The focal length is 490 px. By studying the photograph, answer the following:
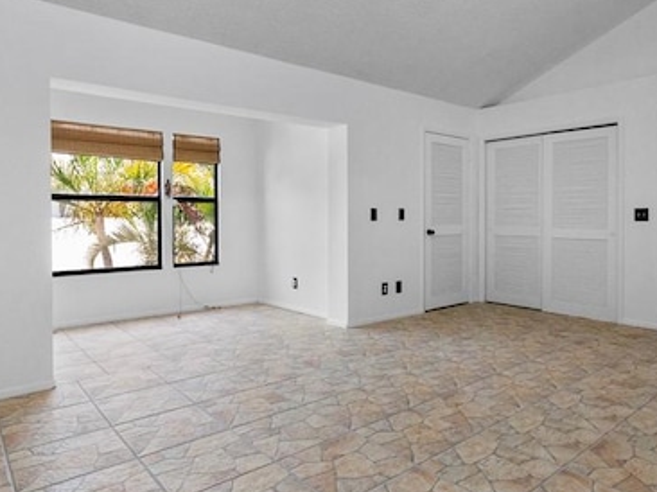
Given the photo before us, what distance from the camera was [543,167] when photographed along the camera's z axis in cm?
536

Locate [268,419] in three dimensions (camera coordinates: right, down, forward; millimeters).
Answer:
(-321, 964, 2805)

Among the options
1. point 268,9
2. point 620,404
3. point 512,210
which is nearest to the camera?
point 620,404

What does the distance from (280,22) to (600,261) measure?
3.89 meters

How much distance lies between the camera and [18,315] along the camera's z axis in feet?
10.8

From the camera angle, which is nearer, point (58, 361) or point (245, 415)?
point (245, 415)

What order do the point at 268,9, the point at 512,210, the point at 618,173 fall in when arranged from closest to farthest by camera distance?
1. the point at 268,9
2. the point at 618,173
3. the point at 512,210

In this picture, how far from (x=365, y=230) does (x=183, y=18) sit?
250cm

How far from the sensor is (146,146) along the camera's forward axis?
18.2 feet

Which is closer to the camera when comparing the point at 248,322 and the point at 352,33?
the point at 352,33

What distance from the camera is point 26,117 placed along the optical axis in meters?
3.23

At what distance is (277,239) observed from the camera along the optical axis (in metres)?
6.22

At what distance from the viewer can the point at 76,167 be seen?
5364 millimetres

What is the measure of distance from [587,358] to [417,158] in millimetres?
2734

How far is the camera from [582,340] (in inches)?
165

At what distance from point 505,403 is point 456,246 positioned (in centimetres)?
318

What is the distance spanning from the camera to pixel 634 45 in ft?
14.9

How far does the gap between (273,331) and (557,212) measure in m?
3.33

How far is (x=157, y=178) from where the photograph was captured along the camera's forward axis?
575 centimetres

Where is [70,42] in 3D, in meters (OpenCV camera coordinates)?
(-1.67, -1.34, 3.33)

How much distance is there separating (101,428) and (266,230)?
384cm

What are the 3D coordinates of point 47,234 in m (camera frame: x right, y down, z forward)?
(-1.80, -0.08, 3.34)

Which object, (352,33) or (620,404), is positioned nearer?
(620,404)
